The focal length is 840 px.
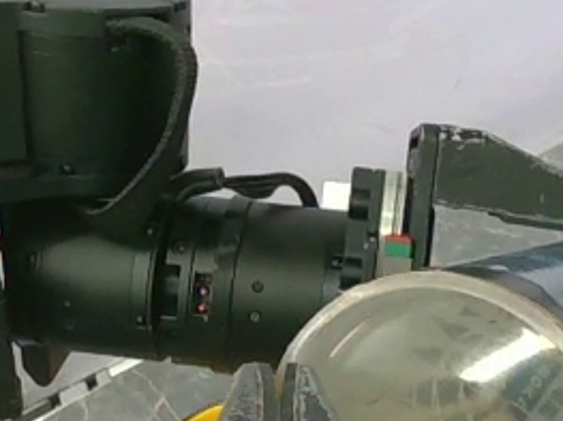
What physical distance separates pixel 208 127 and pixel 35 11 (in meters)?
0.39

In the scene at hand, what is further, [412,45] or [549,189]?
[412,45]

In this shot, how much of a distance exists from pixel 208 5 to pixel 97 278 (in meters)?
0.36

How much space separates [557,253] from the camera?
20.6 centimetres

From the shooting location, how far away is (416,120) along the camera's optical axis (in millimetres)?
671

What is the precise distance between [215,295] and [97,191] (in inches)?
1.82

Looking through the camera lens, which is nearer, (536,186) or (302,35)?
(536,186)

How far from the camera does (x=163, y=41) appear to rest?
234 millimetres

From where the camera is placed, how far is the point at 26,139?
0.24 metres

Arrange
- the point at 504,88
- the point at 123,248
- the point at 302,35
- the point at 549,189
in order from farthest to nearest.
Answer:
the point at 504,88, the point at 302,35, the point at 123,248, the point at 549,189

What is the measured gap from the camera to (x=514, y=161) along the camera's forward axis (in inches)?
8.74

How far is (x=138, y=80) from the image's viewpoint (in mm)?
233

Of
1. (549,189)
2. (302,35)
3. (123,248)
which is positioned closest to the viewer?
(549,189)

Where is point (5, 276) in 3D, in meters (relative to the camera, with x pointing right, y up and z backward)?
(-0.085, -0.021, -0.259)

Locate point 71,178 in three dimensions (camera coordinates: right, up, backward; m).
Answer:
(-0.059, 0.009, -0.240)

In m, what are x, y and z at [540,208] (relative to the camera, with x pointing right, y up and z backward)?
(0.069, 0.000, -0.222)

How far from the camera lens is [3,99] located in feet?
0.75

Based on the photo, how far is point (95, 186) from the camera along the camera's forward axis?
24.3 centimetres

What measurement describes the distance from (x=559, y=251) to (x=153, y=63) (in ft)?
0.39

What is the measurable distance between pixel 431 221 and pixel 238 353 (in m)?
0.07

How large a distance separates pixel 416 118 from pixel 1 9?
487mm

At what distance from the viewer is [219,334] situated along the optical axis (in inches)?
10.00

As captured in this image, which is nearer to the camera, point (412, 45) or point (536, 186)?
point (536, 186)
